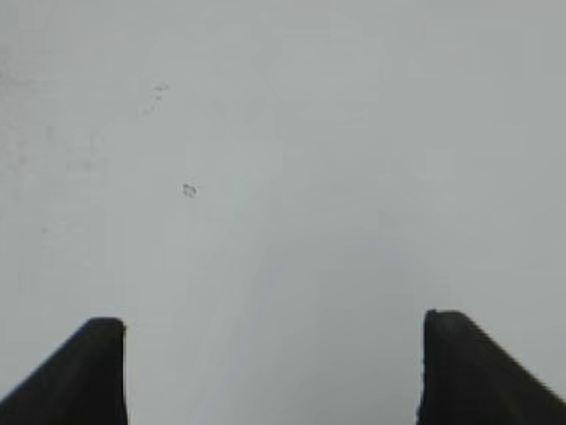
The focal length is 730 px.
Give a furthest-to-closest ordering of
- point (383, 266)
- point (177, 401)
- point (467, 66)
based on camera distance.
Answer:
point (467, 66) → point (383, 266) → point (177, 401)

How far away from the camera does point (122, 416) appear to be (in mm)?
113

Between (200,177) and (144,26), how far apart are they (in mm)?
137

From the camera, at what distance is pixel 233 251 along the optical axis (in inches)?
15.46

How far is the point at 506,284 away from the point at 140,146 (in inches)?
8.68

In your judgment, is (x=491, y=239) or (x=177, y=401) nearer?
(x=177, y=401)

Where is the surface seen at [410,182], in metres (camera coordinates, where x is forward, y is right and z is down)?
(0.427, 0.074, -0.017)

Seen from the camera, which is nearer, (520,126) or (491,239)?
(491,239)

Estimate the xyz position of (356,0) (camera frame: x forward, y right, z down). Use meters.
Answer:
(0.524, 0.052, -0.150)

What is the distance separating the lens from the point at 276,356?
358 mm

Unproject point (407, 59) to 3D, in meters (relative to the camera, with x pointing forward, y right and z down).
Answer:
(0.490, 0.083, -0.102)

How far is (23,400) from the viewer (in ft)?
0.30

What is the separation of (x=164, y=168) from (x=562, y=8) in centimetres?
31.1

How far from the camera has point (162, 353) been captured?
0.36 metres

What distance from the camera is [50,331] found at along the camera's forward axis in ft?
1.18

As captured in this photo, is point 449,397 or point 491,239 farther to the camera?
point 491,239

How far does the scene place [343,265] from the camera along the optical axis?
392 millimetres

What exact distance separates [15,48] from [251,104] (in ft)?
0.52

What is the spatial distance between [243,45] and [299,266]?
0.576ft

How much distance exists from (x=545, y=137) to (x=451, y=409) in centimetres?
38.4

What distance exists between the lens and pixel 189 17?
50.4 centimetres

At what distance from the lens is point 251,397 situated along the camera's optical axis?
1.132 feet

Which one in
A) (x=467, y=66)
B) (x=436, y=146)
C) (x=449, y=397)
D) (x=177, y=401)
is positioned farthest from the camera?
(x=467, y=66)
